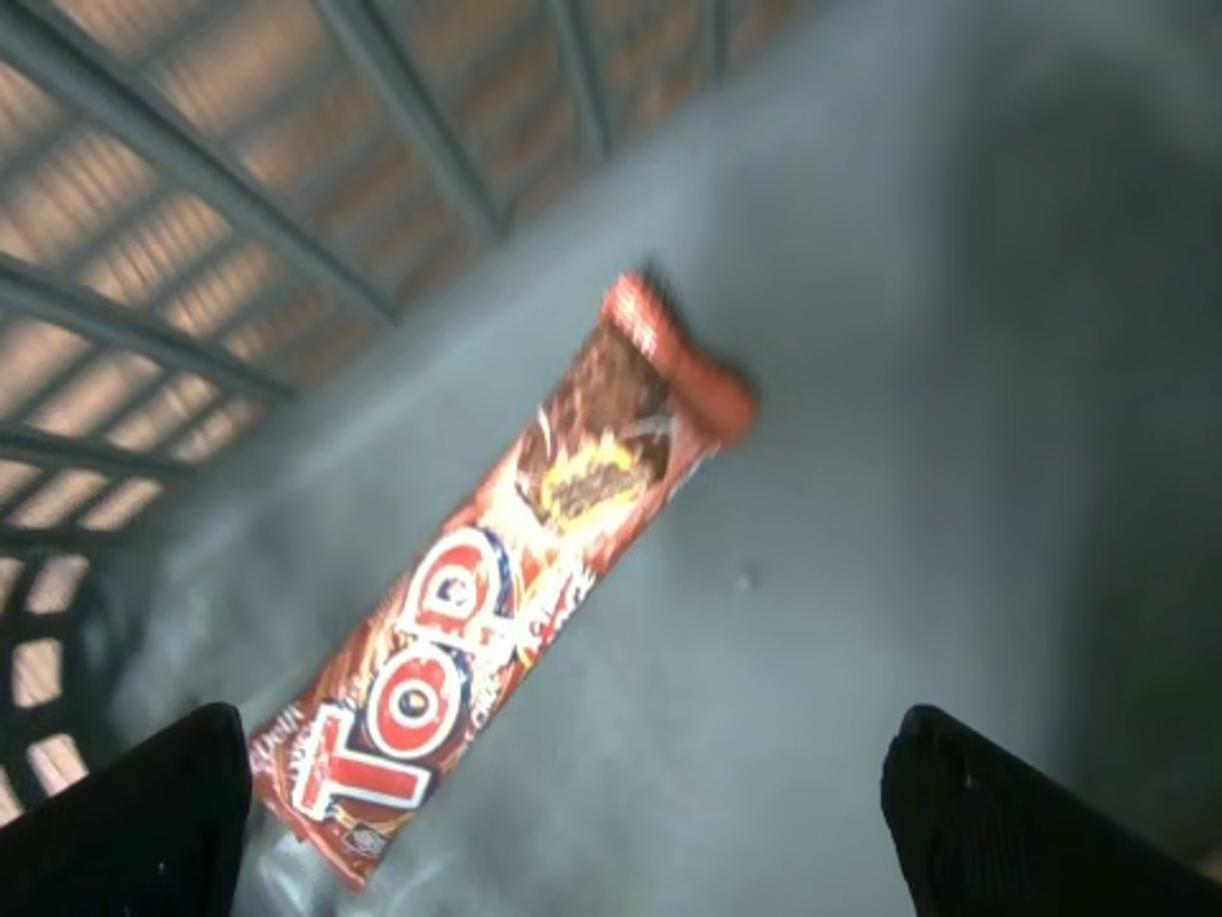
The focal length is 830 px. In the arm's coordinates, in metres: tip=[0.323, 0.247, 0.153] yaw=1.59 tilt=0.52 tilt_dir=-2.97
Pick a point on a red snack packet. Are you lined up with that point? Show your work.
Red snack packet: pixel (645, 408)
Going straight down, the gripper lands at: (601, 608)
Offset right in the image ≈ 0.011 m
Offset up in the image ≈ 0.054 m
Image right, in the arm's axes = (cos(yaw), sin(yaw)) = (cos(1.59), sin(1.59)) = (-0.019, 1.000)
Image up, in the arm's axes = (-sin(yaw), cos(yaw)) = (-1.000, -0.019)
Move = offset right × image right + offset up × image up = 0.011 × (-0.019, 1.000) + 0.054 × (-1.000, -0.019) = (-0.054, 0.010) m
Goal = tip + move = (0.323, 0.247) + (-0.054, 0.010) = (0.269, 0.257) m
Distance to move = √((-0.054)² + 0.010²) = 0.055 m
Lined up (within 0.02 m)? 0.055 ≥ 0.02, so no
